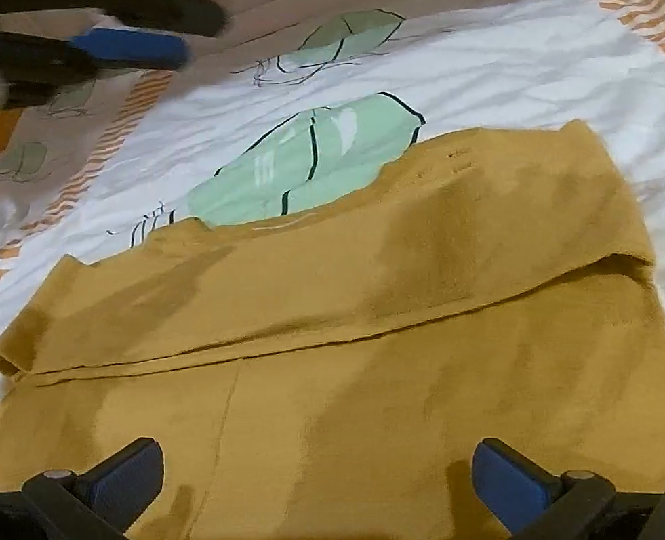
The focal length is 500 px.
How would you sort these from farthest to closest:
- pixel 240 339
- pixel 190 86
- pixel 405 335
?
1. pixel 190 86
2. pixel 240 339
3. pixel 405 335

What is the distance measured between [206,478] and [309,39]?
2.667ft

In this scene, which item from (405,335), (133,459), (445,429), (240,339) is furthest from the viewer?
(240,339)

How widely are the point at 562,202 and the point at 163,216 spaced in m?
0.337

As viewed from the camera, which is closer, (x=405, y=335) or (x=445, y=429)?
(x=445, y=429)

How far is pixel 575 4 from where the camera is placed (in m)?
0.555

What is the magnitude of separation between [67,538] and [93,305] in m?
0.323

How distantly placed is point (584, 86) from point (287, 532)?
38.7cm

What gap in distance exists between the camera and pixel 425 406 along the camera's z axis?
177mm

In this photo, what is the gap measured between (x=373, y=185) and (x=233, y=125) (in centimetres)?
33.3

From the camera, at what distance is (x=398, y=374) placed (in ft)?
0.640

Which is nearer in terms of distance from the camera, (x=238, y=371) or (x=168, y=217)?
(x=238, y=371)

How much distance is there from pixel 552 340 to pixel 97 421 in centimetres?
22.5

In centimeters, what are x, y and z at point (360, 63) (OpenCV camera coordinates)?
(3.7, -26.7, 61.6)

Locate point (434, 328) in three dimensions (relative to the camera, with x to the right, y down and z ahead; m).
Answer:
(0.042, 0.024, 0.208)

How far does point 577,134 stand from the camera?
27.3 centimetres

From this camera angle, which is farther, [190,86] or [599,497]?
[190,86]

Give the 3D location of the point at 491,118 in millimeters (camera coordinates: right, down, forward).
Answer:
(117, -114, 353)

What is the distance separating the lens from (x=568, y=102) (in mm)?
343

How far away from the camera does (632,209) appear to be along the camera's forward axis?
8.18 inches

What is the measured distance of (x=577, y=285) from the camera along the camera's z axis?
19.3 centimetres

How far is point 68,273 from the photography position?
397 millimetres

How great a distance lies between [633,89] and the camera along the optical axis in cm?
33.6
